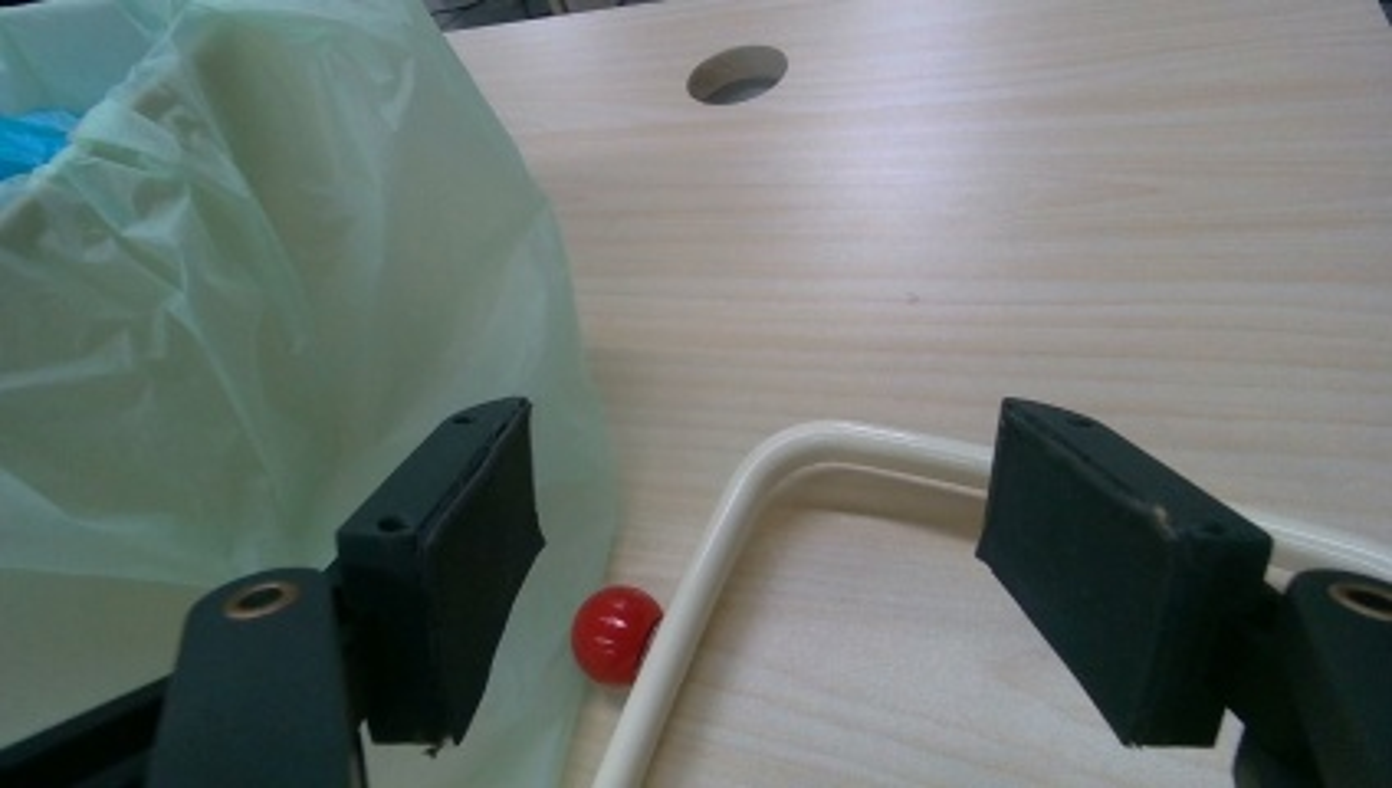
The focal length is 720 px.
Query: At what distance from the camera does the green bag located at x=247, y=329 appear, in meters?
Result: Maybe 0.138 m.
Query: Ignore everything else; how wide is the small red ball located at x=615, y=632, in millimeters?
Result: 20 mm wide.
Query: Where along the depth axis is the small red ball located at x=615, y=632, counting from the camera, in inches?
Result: Looks like 7.0 in.
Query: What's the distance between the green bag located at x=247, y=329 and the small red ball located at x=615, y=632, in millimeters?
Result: 106 mm
